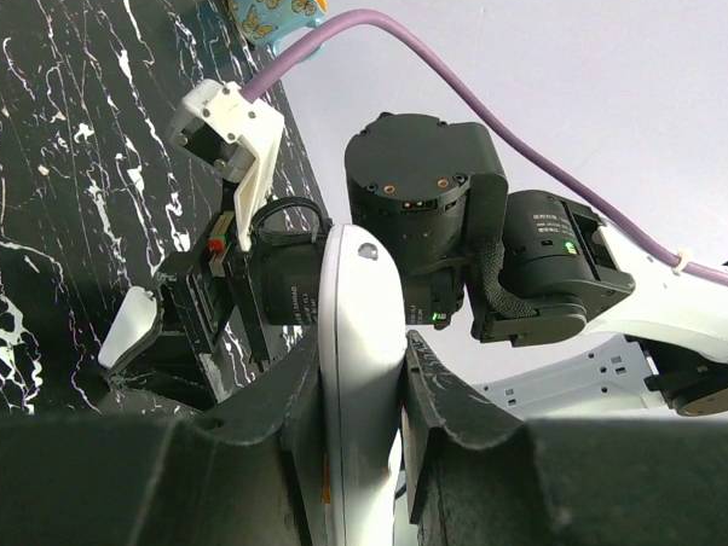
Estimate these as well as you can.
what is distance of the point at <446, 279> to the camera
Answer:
24.5 cm
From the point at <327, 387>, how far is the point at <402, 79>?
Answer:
75.5 cm
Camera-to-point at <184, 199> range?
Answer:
41.7 cm
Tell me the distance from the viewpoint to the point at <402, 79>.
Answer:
77.2 cm
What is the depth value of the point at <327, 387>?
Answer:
10.4 cm
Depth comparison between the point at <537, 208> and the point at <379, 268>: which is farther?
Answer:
the point at <537, 208>
